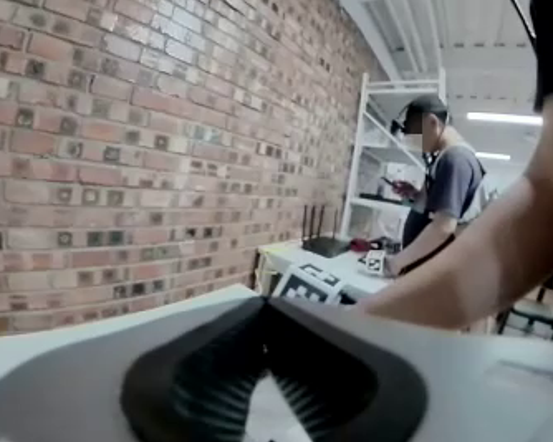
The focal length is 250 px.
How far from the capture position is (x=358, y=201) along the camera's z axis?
190.7 centimetres

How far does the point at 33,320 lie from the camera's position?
1.663ft

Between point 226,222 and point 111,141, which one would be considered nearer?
point 111,141

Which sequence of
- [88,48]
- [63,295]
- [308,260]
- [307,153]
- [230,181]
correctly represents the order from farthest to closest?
[307,153]
[308,260]
[230,181]
[63,295]
[88,48]

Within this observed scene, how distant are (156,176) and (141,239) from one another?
20.6cm

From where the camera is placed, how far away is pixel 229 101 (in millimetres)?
851

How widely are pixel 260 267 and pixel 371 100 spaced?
5.644 feet

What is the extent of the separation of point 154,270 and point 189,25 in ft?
2.763

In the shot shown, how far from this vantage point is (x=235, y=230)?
1057mm

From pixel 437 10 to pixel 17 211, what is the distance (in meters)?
3.067

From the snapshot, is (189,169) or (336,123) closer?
(189,169)

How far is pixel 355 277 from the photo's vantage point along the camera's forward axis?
1.040 m

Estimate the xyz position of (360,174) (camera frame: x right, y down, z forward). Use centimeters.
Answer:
(71.2, -37.7, 205.4)

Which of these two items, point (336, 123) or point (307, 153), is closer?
point (307, 153)

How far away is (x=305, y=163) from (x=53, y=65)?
1.206 metres

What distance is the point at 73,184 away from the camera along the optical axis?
1.724 feet

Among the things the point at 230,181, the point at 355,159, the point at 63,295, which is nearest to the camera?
the point at 63,295

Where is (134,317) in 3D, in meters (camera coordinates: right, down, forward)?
(-0.304, 0.223, 0.497)

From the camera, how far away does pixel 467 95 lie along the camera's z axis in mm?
2815

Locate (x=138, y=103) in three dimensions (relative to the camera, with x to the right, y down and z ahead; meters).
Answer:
(-0.397, -0.329, 0.595)

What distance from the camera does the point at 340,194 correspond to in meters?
1.842

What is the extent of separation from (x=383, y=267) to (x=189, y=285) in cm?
79.7

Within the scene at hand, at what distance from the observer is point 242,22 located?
2.570 feet
